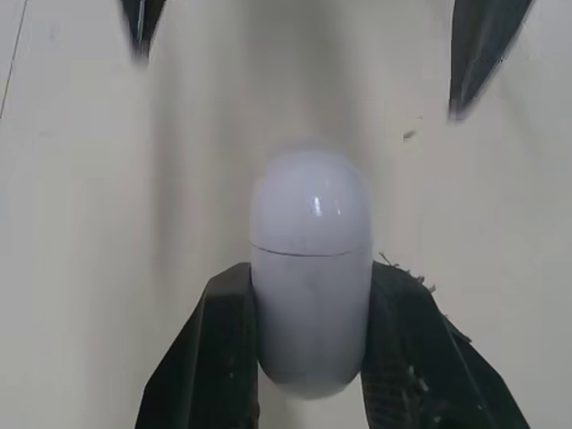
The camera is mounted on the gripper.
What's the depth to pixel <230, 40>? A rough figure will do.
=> 28 cm, roughly.
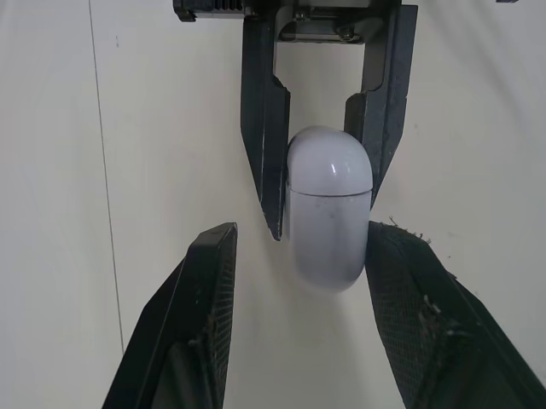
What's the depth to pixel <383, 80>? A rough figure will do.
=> 10 cm, roughly.
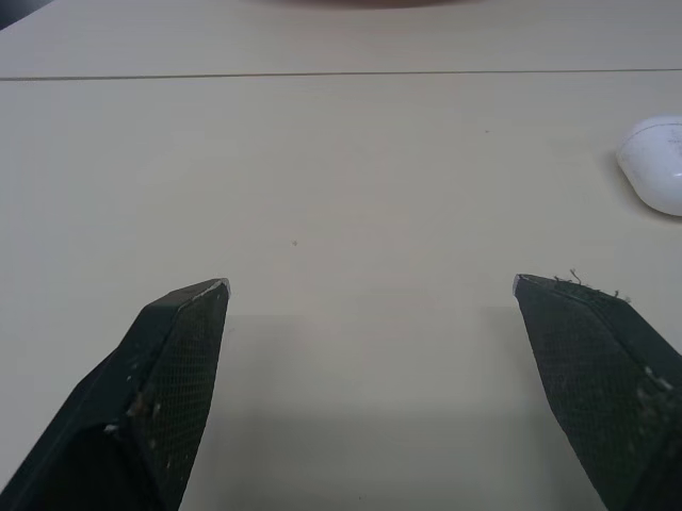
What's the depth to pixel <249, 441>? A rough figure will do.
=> 9 cm, roughly.
